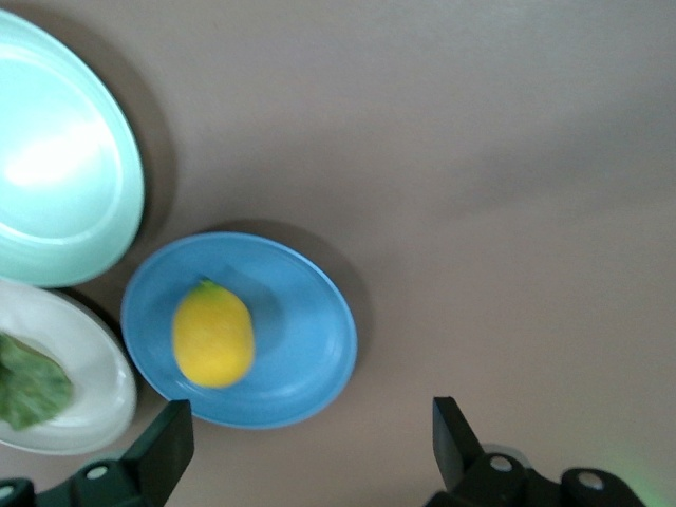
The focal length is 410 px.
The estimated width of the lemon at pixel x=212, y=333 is 6.0cm.
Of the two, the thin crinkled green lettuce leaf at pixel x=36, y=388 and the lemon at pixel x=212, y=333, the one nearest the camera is the lemon.
